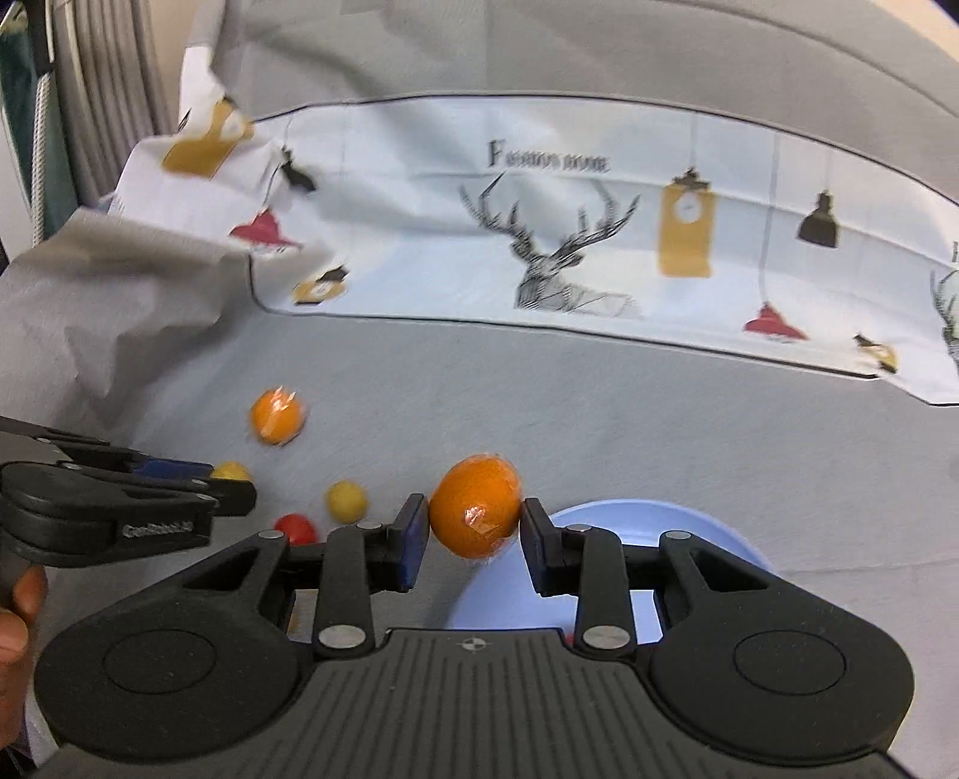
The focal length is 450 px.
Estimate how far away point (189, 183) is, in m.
0.328
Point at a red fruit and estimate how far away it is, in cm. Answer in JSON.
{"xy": [298, 528], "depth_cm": 24.4}
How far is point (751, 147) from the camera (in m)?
0.356
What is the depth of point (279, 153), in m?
0.406
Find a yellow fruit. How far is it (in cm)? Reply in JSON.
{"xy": [344, 498], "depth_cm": 26.5}
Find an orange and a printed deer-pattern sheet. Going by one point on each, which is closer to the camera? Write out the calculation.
Orange: at (474, 507), depth: about 13.6 cm
Printed deer-pattern sheet: at (607, 217), depth: about 44.6 cm
Compare the depths: 13.6 < 44.6
Closer: orange
